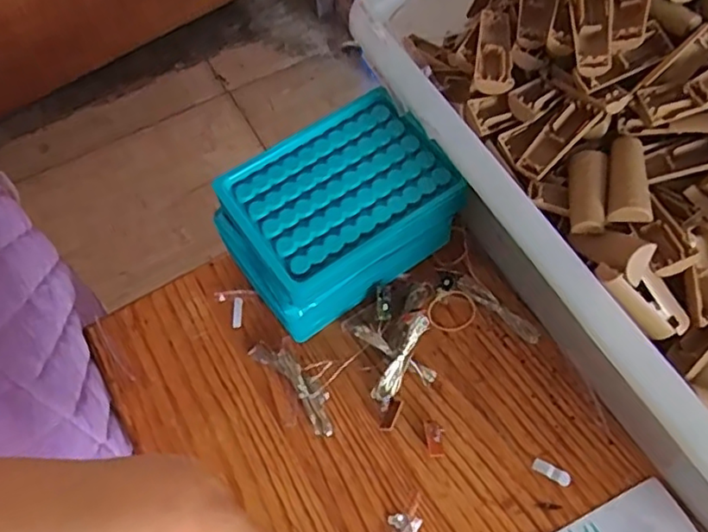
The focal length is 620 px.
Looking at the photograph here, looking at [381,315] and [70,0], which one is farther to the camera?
[70,0]

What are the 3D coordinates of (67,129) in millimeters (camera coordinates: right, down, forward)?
(-549, -261, 1191)

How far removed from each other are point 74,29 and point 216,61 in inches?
10.34

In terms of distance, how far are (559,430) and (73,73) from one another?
3.876 ft

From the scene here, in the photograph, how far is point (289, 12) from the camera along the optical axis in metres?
1.255

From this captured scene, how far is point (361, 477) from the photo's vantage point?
372 millimetres

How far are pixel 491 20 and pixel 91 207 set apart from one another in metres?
0.911

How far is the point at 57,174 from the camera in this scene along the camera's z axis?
1148 millimetres

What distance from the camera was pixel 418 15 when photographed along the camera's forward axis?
0.395 m

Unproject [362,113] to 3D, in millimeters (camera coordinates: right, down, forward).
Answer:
(5, -98, 399)

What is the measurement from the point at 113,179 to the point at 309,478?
0.878 m

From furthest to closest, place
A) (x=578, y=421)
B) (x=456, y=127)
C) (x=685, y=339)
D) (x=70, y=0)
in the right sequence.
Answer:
1. (x=70, y=0)
2. (x=578, y=421)
3. (x=456, y=127)
4. (x=685, y=339)

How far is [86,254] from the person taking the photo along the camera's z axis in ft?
3.460

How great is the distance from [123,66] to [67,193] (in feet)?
1.028

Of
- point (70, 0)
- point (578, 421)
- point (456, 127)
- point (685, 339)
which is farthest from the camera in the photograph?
point (70, 0)

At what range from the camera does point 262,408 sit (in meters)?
0.393

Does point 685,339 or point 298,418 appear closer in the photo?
point 685,339

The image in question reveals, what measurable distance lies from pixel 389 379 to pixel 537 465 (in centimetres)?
10.0

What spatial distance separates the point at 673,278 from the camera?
0.301 m

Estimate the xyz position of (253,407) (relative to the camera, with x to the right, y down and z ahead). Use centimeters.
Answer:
(-6.4, 9.0, 39.5)

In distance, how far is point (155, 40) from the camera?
4.112 feet

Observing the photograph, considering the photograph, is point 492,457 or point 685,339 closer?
point 685,339

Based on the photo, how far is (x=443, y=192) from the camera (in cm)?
36.7
